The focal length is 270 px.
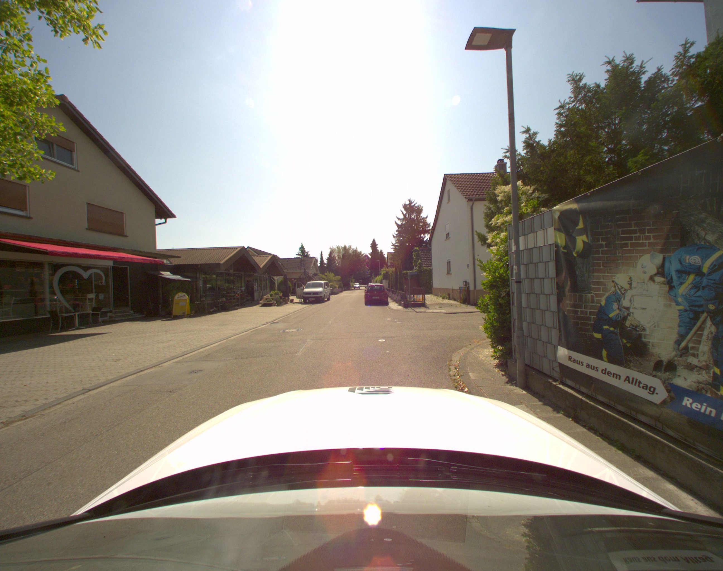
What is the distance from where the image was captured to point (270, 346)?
22.7ft

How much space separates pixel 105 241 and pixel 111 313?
3.58 metres

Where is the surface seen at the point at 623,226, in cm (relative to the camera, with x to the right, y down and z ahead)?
(218, -48, 229)

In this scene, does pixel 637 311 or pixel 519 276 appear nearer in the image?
pixel 637 311

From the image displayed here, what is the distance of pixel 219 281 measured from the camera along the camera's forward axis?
2057cm

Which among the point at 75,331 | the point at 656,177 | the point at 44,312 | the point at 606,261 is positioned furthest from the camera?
the point at 44,312

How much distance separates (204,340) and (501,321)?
8.41m

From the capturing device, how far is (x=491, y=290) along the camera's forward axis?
459 centimetres

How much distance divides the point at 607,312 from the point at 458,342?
4408 millimetres

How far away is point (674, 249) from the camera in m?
1.94

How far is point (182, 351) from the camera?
712 cm

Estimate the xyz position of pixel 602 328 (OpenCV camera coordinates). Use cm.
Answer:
(224, 42, 256)

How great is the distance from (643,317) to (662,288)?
0.28 m

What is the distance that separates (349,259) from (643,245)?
66.8m

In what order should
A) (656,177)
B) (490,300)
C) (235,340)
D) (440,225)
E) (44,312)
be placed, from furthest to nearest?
(440,225), (44,312), (235,340), (490,300), (656,177)

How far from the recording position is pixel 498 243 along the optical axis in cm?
493

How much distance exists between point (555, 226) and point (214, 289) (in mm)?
21345

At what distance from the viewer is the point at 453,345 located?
6.45 meters

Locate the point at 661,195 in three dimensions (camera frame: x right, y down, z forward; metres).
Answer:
(2.19, -0.64, 2.00)

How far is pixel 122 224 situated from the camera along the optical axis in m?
14.5

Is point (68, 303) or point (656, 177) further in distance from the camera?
point (68, 303)

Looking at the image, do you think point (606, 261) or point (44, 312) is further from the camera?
point (44, 312)

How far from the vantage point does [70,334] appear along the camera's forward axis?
33.4ft
